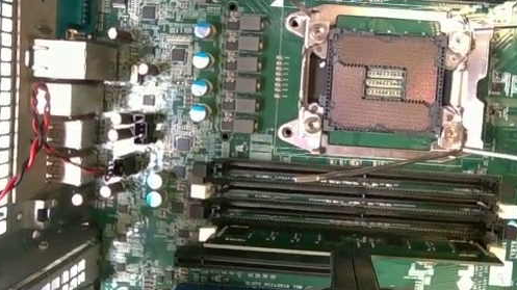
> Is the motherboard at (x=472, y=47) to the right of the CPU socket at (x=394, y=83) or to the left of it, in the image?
right
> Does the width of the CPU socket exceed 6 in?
no
